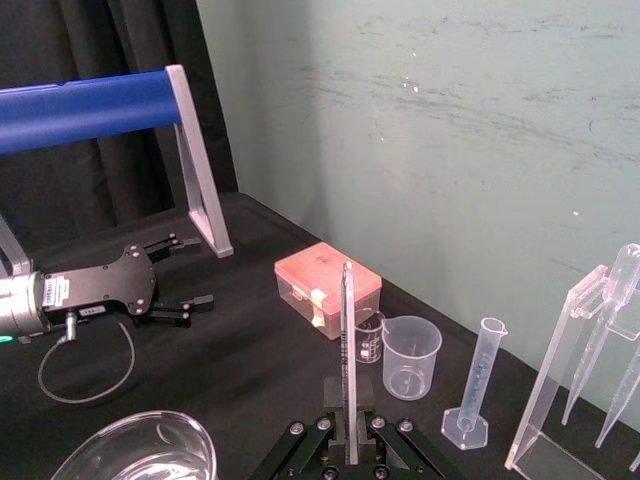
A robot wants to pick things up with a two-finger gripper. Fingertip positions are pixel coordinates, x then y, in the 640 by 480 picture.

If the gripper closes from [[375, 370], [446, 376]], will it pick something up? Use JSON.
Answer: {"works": false, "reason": "blocked"}

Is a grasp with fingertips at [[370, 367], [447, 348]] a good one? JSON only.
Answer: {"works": true}

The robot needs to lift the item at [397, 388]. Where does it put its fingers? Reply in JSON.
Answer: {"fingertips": [[371, 352], [447, 361]]}

